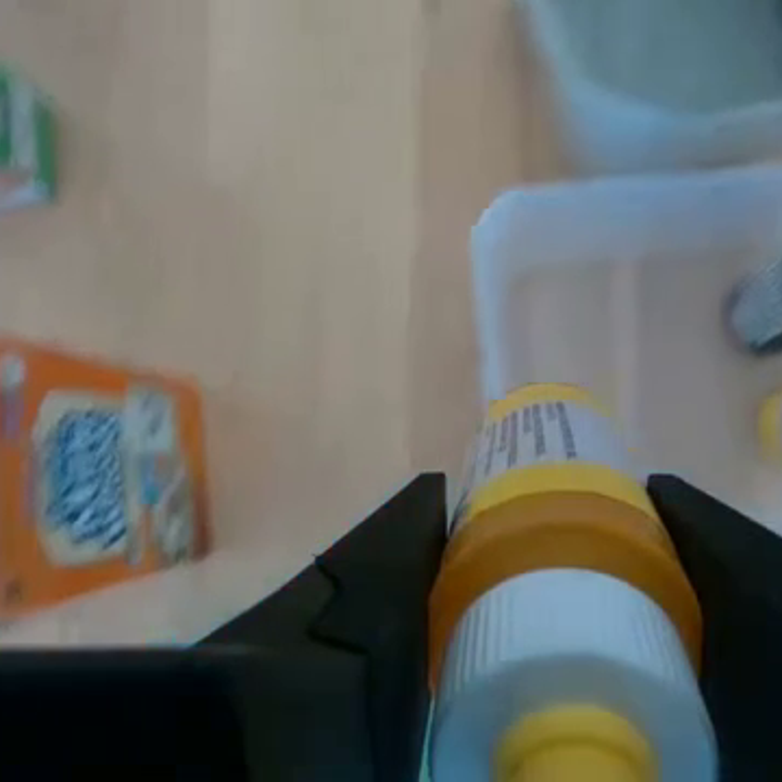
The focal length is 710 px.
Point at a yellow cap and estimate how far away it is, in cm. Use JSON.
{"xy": [572, 741], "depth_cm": 6.1}
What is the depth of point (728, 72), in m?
0.300
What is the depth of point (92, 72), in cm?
31.6
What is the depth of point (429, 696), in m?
0.083
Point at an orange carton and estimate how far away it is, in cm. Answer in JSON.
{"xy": [18, 448], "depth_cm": 18.5}
